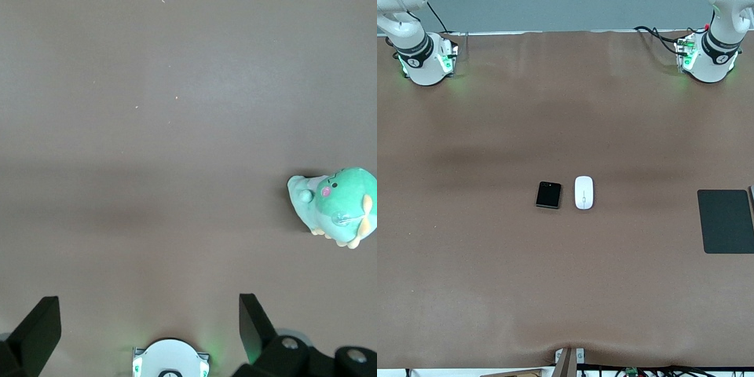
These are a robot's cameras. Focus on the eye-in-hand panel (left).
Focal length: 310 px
Counting only the direction the gripper points, the green plush dinosaur at pixel (x=341, y=204) is ahead of the jaw tips by 314 mm.
Measured sideways from the fingers, the position of the green plush dinosaur at pixel (x=341, y=204) is 285 mm to the right.
